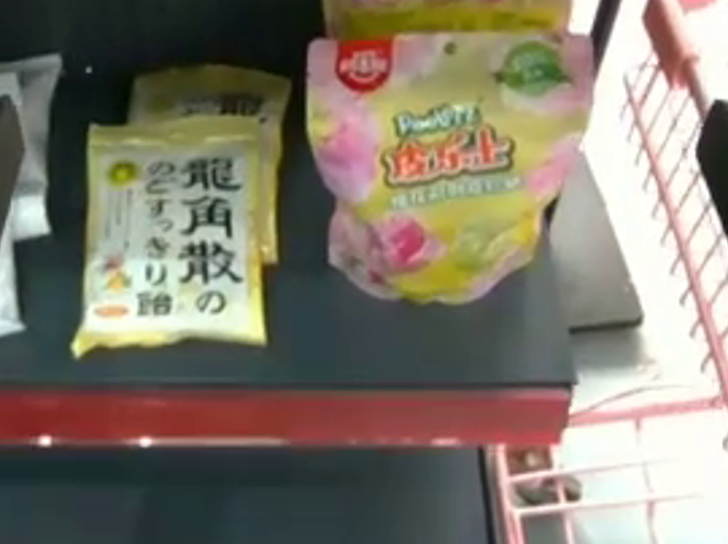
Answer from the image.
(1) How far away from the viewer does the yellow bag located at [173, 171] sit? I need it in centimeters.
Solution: Approximately 67 centimeters.
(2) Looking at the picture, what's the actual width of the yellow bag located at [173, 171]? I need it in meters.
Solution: Looks like 0.12 meters.
